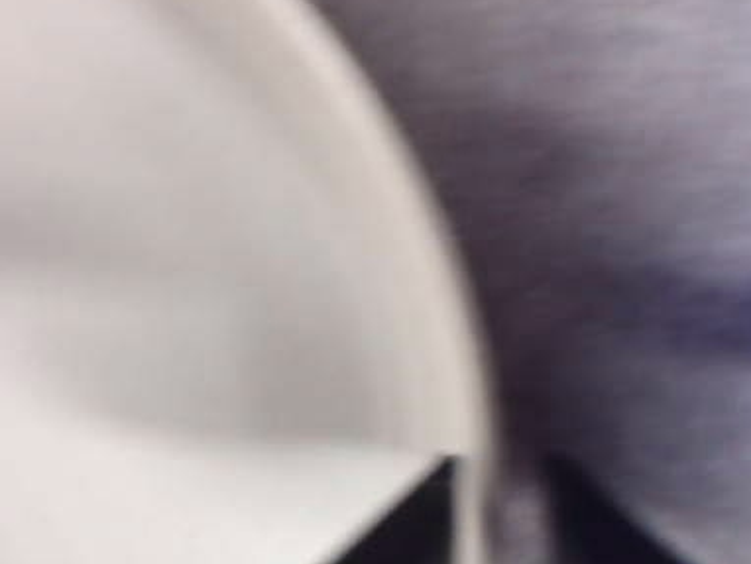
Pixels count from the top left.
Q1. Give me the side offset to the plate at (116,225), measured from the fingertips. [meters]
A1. Left by 0.065 meters

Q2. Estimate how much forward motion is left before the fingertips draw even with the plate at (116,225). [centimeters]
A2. Approx. 4.0 centimeters

